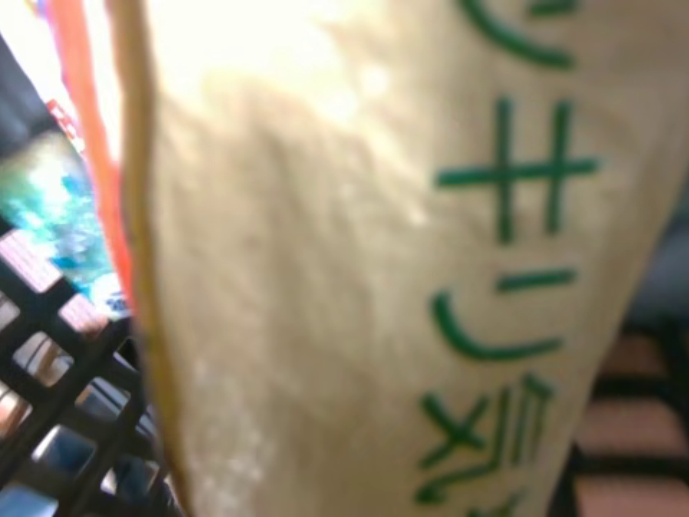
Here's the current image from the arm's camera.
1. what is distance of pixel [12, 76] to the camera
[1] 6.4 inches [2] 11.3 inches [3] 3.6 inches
1
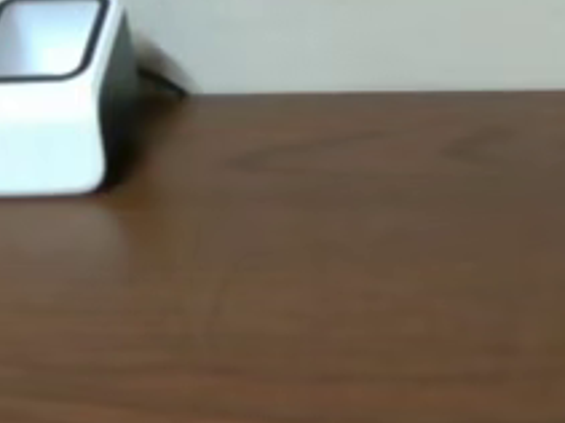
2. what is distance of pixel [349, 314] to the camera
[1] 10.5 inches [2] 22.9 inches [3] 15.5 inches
3
